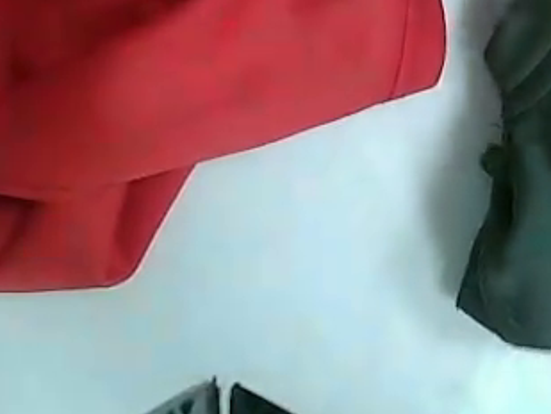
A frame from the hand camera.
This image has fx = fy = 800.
Question: What is the distance between point (182,297) and the red shirt @ (141,8), measured point to point? [inches] Leave out the unit.
Answer: 3.5

Question: Along the viewing direction, how far away is the red shirt @ (141,8)? [inches] Leave out the unit.
Answer: 7.7

Question: Any idea how far point (195,143) is from point (544,325)? [inches] Leave out the unit.
Answer: 4.0

